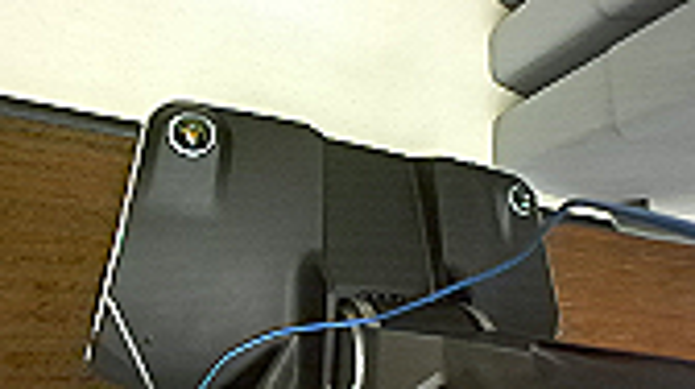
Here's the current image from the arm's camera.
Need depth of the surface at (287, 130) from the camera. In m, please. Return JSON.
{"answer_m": 0.504}
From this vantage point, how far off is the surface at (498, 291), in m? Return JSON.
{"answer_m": 0.583}
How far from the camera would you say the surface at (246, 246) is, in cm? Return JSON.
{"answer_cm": 43.8}
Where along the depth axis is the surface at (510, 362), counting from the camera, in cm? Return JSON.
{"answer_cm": 24.8}
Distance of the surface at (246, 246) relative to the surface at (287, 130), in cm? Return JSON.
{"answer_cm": 16.5}
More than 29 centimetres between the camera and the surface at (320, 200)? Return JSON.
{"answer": true}
